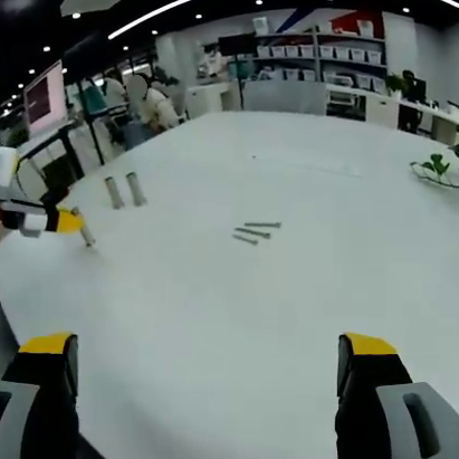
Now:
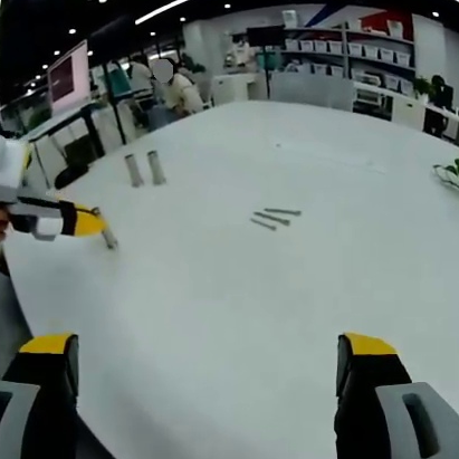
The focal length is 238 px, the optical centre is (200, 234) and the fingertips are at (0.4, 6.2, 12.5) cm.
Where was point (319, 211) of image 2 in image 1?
[300, 220]
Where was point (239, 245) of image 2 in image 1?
[223, 261]
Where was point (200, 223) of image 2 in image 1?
[183, 242]
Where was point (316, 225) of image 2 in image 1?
[298, 234]
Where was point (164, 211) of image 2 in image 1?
[147, 232]
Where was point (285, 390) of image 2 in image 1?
[281, 398]
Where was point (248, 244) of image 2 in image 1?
[232, 260]
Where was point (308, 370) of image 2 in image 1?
[302, 376]
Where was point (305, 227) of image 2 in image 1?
[287, 237]
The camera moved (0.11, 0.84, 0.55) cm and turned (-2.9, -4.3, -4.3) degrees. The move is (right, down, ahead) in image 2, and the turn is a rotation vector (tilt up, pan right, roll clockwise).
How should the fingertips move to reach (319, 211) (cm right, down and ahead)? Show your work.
In image 1: (300, 220)
Lens distortion: too large to triangulate
Depth ~ 30.7 cm
Right of the camera ~ 16.9 cm
Down from the camera ~ -3.3 cm
Offset = (right, down, depth) - fingertips = (16.9, -3.3, 30.7) - (0.4, 6.2, 12.5) = (16.5, -9.5, 18.2) cm
Would closing now pinch that exact spot? no
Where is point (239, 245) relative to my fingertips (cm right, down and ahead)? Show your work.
In image 1: (223, 261)
Lens distortion: small
Without the rotation = (223, 261) rotated by (2.9, 4.3, 4.3) degrees = (239, 251)
Disparity in y = 251 - 245 = 6 px, too small to triangulate
Depth ~ 28.5 cm
Right of the camera = (x - centre x) * depth / focal length = (239 - 200) * 28.5 / 238 = 4.7 cm
Down from the camera = (y - centre y) * depth / focal length = (245 - 234) * 28.5 / 238 = 1.3 cm
Offset = (right, down, depth) - fingertips = (4.7, 1.3, 28.5) - (0.4, 6.2, 12.5) = (4.3, -4.9, 16.0) cm
Would closing now pinch that exact spot? no
